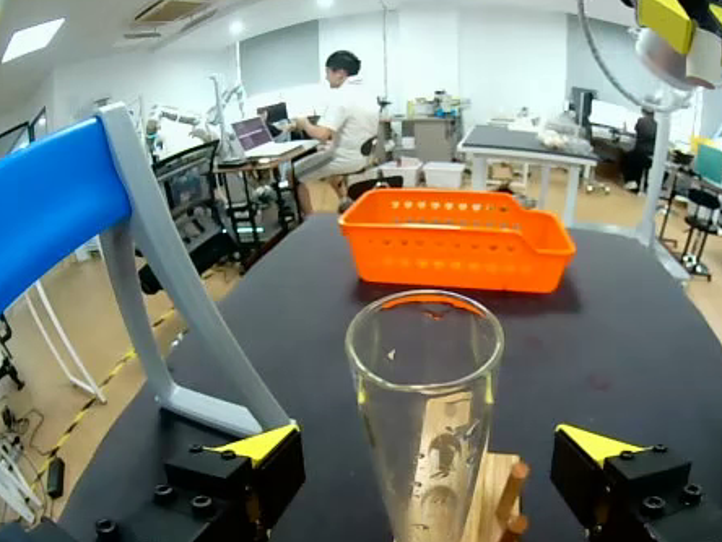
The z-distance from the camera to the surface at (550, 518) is 16.3 cm.
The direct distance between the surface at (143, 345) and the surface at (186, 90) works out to 576.8 cm.
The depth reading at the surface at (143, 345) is 25.9 cm.
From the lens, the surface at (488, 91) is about 424.8 cm away.
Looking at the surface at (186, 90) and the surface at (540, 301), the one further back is the surface at (186, 90).
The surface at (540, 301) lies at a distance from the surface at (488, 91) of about 492.3 cm.
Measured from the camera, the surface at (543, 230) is 46.4 cm away.
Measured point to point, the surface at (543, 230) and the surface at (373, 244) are 26.1 cm apart.
